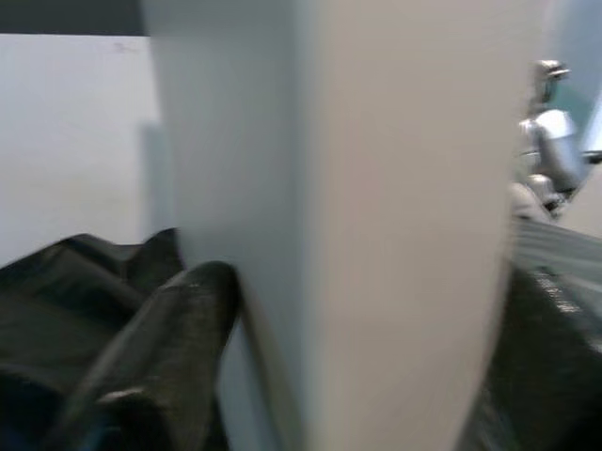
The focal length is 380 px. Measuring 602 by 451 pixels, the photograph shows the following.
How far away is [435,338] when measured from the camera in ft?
0.228

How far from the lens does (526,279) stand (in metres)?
0.074

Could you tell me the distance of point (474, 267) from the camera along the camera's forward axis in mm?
66

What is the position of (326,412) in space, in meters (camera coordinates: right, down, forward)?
(0.004, 0.035, 0.070)

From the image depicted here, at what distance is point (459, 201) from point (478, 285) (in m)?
0.017

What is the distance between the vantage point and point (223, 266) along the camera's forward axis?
3.70 inches

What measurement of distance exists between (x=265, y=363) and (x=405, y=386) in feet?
0.105

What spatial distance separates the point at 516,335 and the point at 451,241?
0.081 ft

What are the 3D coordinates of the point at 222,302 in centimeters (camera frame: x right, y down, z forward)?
(-1.8, 1.7, 8.2)

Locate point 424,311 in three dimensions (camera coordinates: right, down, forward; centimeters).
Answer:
(2.1, 1.5, 6.7)

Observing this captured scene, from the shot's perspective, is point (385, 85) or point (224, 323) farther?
point (224, 323)

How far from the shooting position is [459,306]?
0.068 metres

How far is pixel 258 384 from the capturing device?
0.095 meters

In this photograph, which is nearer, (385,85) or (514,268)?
(385,85)

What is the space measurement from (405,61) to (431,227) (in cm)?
2.6

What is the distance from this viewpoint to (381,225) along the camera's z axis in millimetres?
61

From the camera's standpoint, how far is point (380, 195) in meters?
0.060

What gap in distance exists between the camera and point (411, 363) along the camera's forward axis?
0.070m
